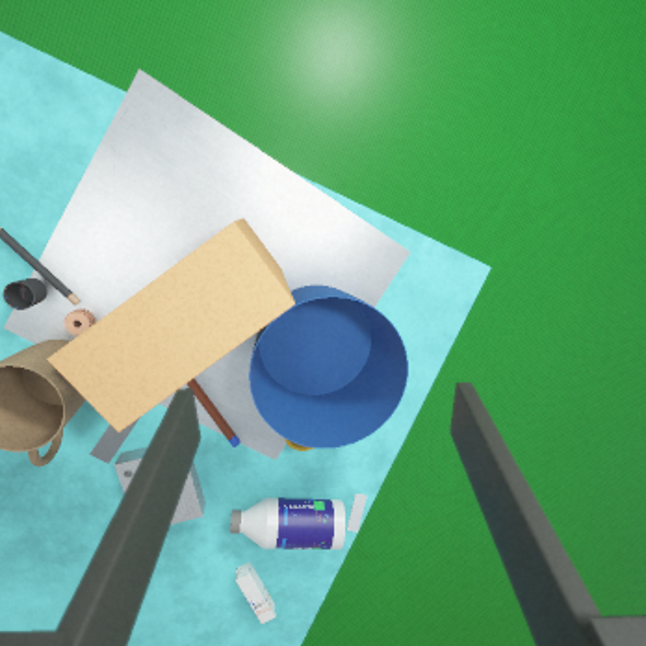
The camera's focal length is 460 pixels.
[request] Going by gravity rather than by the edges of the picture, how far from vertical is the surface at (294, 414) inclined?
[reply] around 4°
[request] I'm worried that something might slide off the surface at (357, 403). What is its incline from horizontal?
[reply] around 86°
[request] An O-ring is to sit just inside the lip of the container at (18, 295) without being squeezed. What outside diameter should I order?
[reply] around 2.9 centimeters
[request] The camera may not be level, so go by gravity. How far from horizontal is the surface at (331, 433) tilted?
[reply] around 87°
